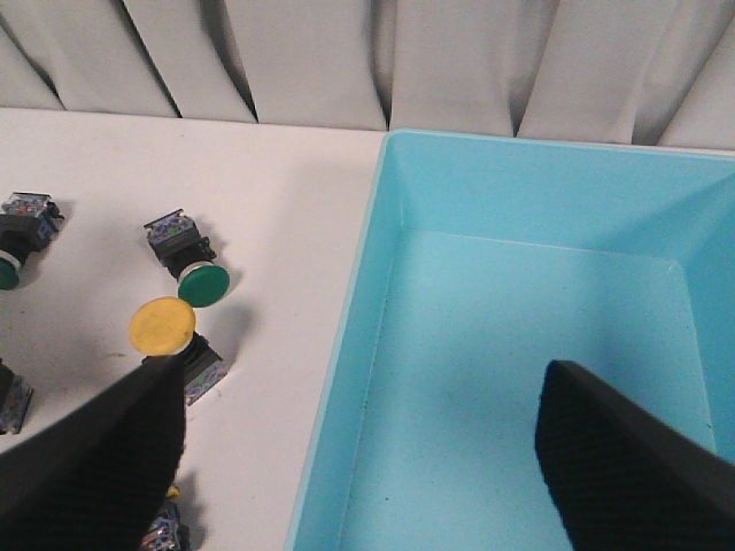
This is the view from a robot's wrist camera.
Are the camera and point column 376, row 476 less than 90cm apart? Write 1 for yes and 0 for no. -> 1
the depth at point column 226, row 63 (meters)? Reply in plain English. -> Seen from the camera, point column 226, row 63 lies at a depth of 0.494m.
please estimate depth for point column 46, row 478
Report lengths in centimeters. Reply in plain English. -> Point column 46, row 478 lies at roughly 7.1cm from the camera.
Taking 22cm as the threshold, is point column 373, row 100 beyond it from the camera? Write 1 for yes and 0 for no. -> 1
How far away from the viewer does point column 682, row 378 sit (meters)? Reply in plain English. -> Seen from the camera, point column 682, row 378 lies at a depth of 0.381m.
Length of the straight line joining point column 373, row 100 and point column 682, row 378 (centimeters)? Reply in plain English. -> Going straight from point column 373, row 100 to point column 682, row 378 covers 32.4cm.
